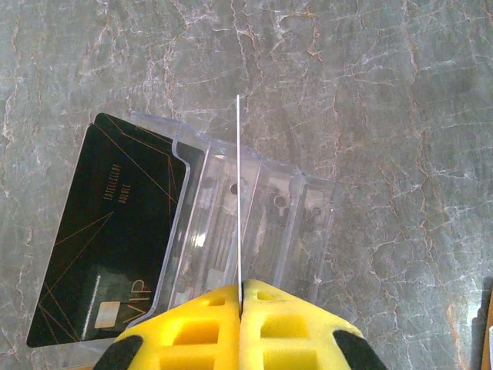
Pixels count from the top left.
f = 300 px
Query: For a two-finger grasp, how wide is the black card at (105, 265) (cm)? Answer in JSON.
Result: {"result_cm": 4.6}
Query: How long is the black card at (105, 265) in actual size (cm)? Answer in JSON.
Result: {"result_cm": 8.9}
Query: Could you estimate how far the black card at (105, 265) is from the camera (cm)? Answer in JSON.
Result: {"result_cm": 12.4}
